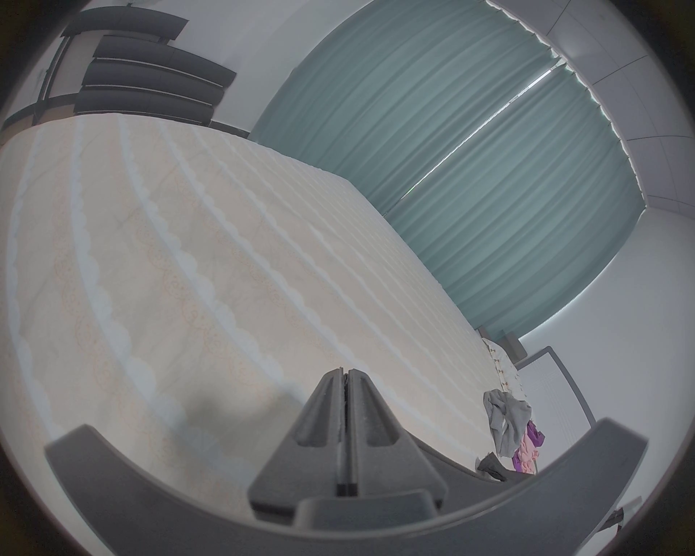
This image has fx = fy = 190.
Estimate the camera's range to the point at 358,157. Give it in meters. Seen from the camera, the point at 358,157 lies at a depth of 1.406 meters.
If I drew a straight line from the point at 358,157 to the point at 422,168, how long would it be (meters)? In the real scene, the point at 358,157 and the point at 422,168 are separated by 0.530 meters, point to point.
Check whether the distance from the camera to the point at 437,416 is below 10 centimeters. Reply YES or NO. NO
